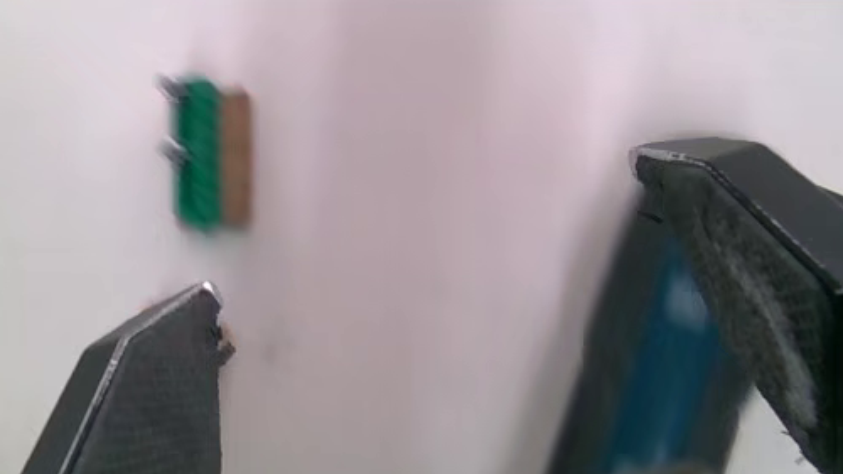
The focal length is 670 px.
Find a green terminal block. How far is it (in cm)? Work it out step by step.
Pixel: (208, 147)
Edge pixels: (205, 79), (213, 229)
Apparent size = sqrt((213 - 205)^2 + (229 - 79)^2) = 150 px
Physical size ≈ 4.0 cm
Depth = focal length * physical size / apparent size = 670 * 4.0 / 150 = 17.9 cm
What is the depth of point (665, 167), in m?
0.09
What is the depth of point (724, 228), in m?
0.08
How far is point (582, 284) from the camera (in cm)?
14.1
